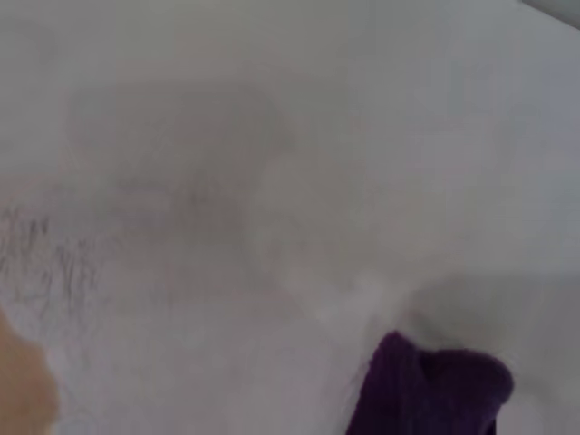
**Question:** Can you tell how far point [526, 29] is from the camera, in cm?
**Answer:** Point [526, 29] sits about 33.2 cm away.

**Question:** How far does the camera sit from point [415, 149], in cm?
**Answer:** Close to 28.4 cm.

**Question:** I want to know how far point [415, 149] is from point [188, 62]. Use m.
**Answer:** Close to 0.130 m.

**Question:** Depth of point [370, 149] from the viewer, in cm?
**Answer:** It's 28.3 cm away.

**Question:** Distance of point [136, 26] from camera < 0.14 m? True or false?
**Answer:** false

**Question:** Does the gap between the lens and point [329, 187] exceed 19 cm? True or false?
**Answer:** true

